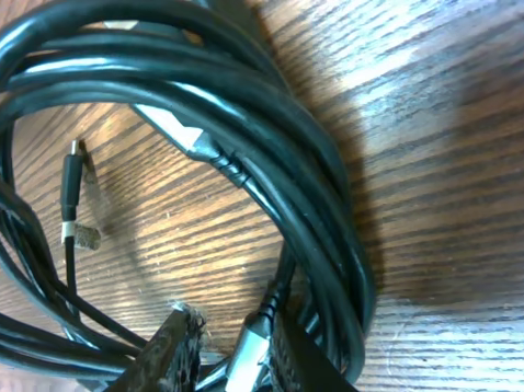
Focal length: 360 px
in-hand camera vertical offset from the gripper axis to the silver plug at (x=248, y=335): Down 0.3 in
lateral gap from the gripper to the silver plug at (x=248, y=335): Right 0.1 in
